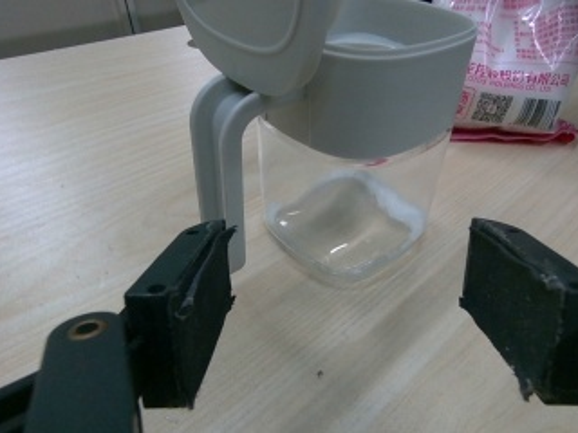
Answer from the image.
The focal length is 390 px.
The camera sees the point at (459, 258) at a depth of 191 millimetres.
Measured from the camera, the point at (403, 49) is 114 millimetres away.
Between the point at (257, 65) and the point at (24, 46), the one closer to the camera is the point at (257, 65).
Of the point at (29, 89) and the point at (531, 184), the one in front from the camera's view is the point at (531, 184).
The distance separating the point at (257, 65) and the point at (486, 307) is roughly 88 millimetres.
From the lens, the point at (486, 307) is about 88 millimetres away.
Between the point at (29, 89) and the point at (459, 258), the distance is 379 millimetres.
